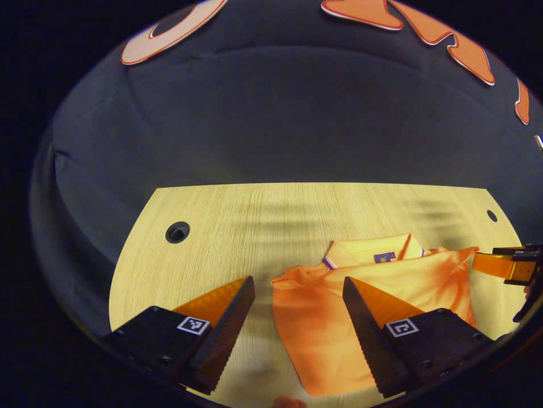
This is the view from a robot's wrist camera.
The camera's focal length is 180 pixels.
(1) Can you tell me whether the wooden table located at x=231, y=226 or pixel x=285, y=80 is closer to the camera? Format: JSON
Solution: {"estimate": "pixel x=285, y=80"}
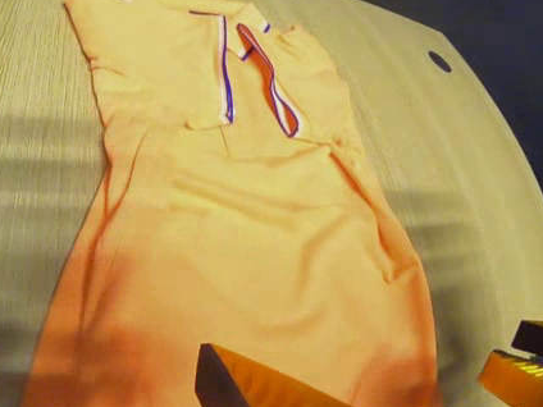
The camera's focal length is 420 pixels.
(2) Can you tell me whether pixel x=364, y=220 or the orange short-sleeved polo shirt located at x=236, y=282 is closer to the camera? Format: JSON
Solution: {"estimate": "orange short-sleeved polo shirt located at x=236, y=282"}
